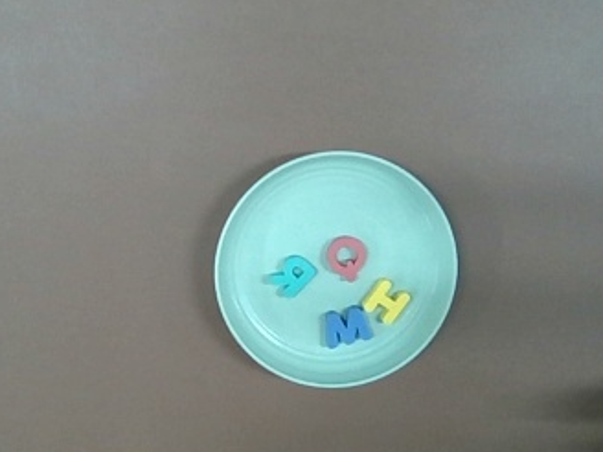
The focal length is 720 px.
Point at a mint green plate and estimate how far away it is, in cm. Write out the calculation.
Pixel: (318, 197)
Opposite edges: (216, 269), (456, 269)
Size in the image = 456 - 216 = 240 px
True size ≈ 19.7 cm
Distance = focal length × true size / size in the image = 720 × 19.7 / 240 = 59.1 cm
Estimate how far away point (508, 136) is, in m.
0.590
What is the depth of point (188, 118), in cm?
58.7
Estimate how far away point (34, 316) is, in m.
0.618
